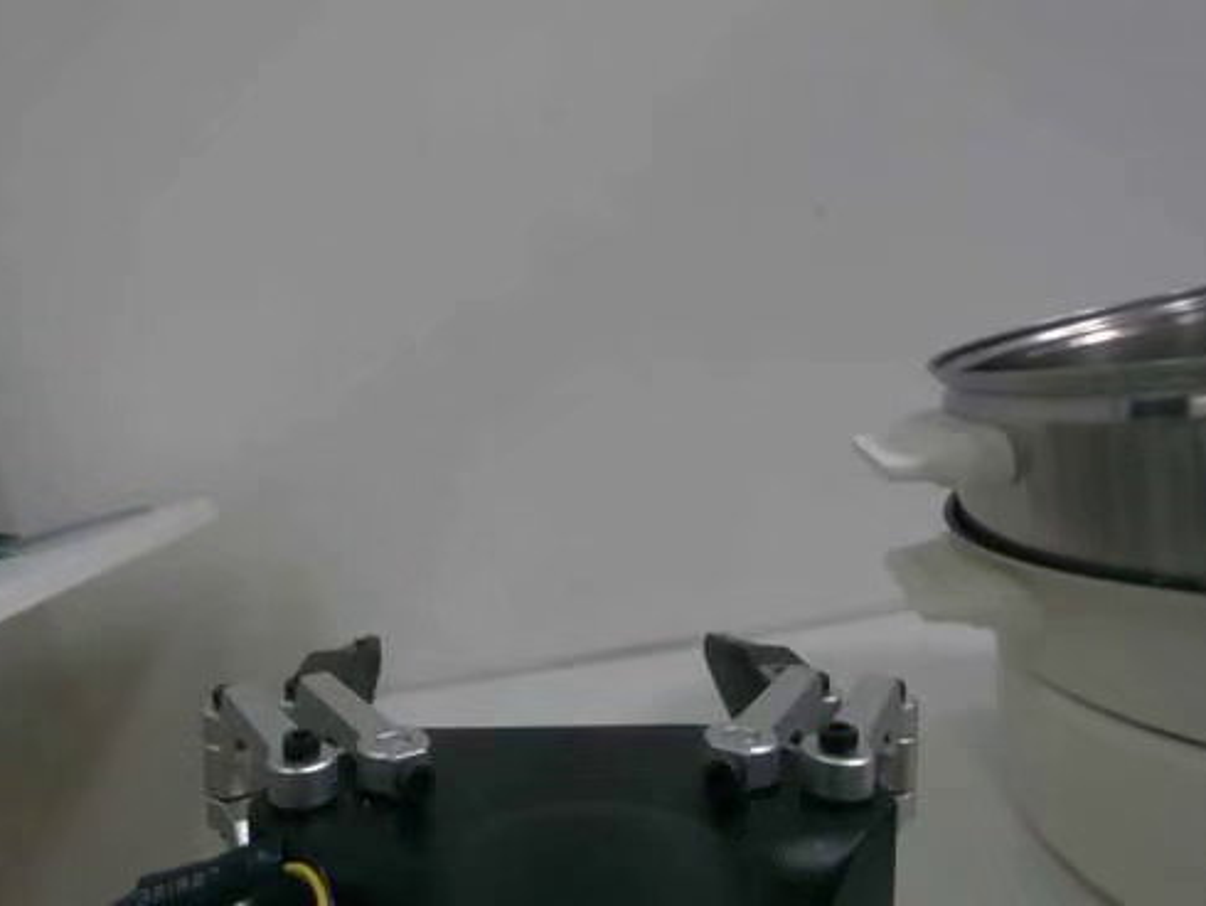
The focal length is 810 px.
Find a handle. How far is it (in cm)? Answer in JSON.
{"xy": [946, 451], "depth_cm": 31.9}
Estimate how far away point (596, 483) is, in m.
0.682
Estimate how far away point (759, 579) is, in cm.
67.1
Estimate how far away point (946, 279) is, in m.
0.615
